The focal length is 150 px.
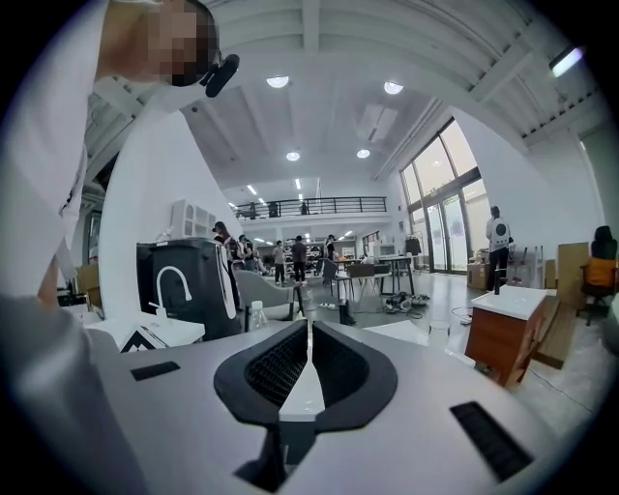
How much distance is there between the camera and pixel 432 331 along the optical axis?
36.2cm

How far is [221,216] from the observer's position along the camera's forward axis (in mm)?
3218

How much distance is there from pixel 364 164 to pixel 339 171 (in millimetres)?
1087

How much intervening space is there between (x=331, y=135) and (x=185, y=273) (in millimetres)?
5649

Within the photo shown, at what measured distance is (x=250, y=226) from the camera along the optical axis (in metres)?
5.659

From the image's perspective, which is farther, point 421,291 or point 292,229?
point 292,229

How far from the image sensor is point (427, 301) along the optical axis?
5.766 feet

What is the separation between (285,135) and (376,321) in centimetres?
570.9

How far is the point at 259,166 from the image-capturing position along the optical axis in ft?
16.932

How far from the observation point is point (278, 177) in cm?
570.9

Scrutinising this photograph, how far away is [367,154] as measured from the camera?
491.9cm

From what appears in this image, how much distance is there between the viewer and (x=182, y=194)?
1.942m

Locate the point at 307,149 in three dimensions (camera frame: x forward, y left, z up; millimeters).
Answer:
(4787, 120, 3734)

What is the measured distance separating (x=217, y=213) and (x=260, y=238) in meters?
2.944

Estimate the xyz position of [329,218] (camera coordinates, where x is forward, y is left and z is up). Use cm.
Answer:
(579.2, -77.1, 128.6)

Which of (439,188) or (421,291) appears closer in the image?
(421,291)

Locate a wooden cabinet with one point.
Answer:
(503, 343)

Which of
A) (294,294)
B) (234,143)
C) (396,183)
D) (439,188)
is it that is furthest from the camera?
(396,183)
